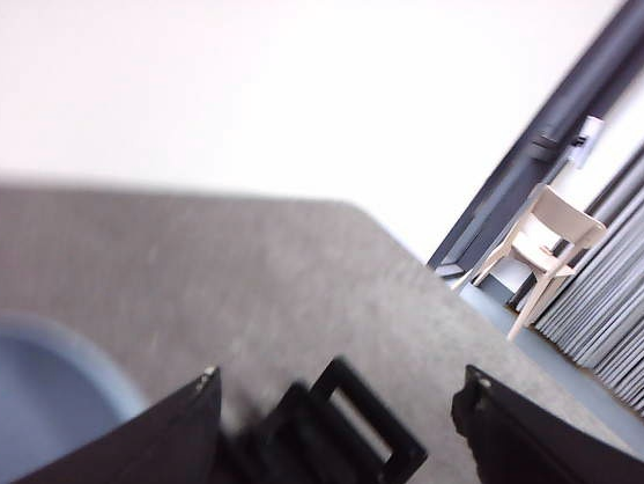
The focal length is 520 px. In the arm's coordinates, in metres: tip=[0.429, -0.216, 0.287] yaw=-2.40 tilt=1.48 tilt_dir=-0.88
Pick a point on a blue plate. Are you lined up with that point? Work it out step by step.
Blue plate: at (22, 405)
Spot straight below the gripper: below the picture
Error right in the picture ≈ -0.090 m
Error up in the picture ≈ 0.070 m
Picture right, in the arm's axes = (cos(yaw), sin(yaw)) = (cos(-2.40), sin(-2.40)) = (-0.737, -0.675)
Picture up, in the arm's axes = (-sin(yaw), cos(yaw)) = (0.675, -0.737)
Move = error right × picture right + error up × picture up = -0.090 × (-0.737, -0.675) + 0.070 × (0.675, -0.737) = (0.114, 0.009) m
New position = tip + move = (0.429, -0.216) + (0.114, 0.009) = (0.543, -0.207) m
Length of the move = √(0.114² + 0.009²) = 0.114 m
Lined up (within 0.02 m)? 0.114 ≥ 0.02, so no
